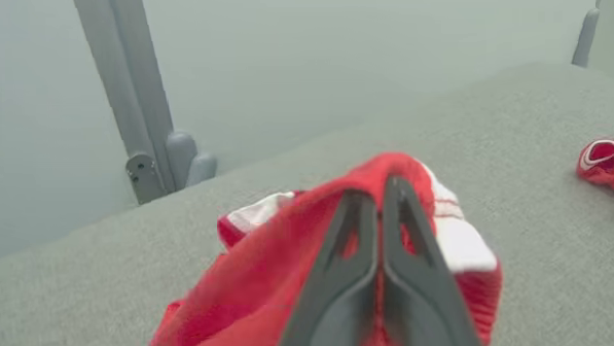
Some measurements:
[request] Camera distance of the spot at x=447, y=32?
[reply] About 88.8 cm from the camera.
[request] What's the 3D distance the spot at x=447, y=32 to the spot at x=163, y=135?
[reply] My estimate is 52.5 cm.
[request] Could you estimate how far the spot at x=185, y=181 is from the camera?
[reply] I'd say 78.4 cm.
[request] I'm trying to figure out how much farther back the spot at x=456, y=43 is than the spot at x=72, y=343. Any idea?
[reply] by 58.5 cm
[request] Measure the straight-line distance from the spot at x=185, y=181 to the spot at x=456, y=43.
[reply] roughly 54.4 cm
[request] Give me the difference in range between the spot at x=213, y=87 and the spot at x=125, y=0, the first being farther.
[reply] The gap is 11.8 cm.
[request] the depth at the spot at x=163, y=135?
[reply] The depth is 73.5 cm.
